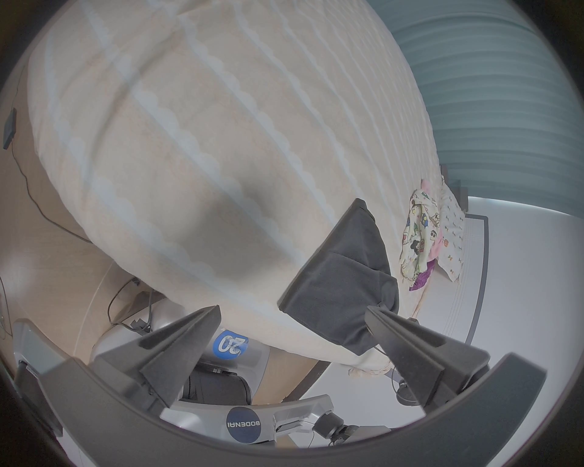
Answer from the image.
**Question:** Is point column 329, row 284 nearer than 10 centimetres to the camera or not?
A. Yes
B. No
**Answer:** B

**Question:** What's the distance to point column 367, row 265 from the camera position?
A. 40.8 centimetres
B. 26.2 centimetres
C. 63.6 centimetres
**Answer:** B

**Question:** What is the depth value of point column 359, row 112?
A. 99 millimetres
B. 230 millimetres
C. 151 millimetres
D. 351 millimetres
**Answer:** B

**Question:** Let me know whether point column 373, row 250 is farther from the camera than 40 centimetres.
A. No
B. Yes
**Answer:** A

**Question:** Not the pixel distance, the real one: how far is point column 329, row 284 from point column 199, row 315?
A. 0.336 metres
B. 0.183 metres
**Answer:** B

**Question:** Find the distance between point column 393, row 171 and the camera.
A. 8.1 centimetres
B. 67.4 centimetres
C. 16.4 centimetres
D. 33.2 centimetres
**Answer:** D

